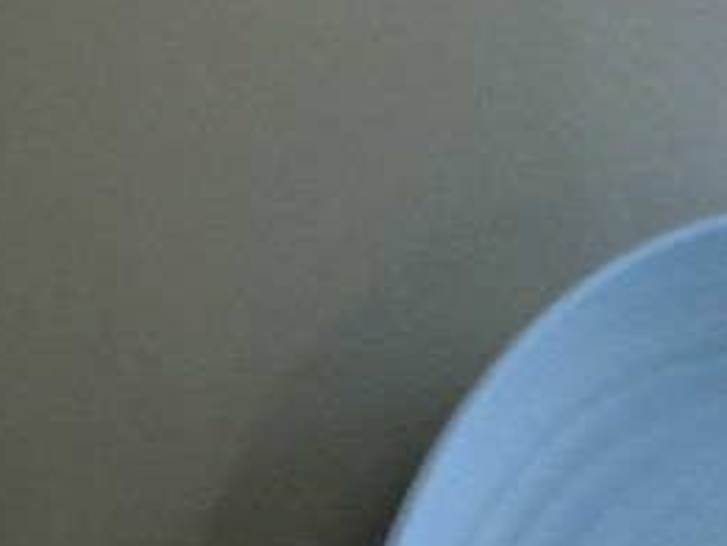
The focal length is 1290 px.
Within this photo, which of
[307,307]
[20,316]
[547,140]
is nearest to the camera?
[20,316]

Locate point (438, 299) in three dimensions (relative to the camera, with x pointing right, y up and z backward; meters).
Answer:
(0.014, -0.005, -0.239)

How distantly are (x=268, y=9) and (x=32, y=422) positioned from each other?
3.51 inches

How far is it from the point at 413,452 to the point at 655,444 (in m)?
0.045

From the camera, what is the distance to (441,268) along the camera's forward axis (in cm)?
24.1

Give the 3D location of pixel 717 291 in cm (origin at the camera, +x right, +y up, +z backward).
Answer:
(6.4, -0.3, -24.1)

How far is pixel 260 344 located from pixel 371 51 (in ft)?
0.206

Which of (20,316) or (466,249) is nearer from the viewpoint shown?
(20,316)

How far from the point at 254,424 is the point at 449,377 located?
0.039m

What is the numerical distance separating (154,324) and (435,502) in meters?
0.055

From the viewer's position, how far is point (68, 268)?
0.213 metres

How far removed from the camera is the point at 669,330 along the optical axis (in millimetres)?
238

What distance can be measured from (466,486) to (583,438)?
0.101 feet

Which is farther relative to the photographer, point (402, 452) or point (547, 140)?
point (547, 140)

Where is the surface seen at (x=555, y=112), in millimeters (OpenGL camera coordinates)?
(38, 32, -260)

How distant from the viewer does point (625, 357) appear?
9.16 inches

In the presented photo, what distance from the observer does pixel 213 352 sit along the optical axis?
0.220 m

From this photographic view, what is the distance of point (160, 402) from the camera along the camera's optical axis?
0.214 m

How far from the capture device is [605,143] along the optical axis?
10.34 inches

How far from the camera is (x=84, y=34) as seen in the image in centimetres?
22.5

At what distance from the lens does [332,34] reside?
24.5 centimetres

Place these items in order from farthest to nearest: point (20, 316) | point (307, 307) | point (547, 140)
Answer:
1. point (547, 140)
2. point (307, 307)
3. point (20, 316)
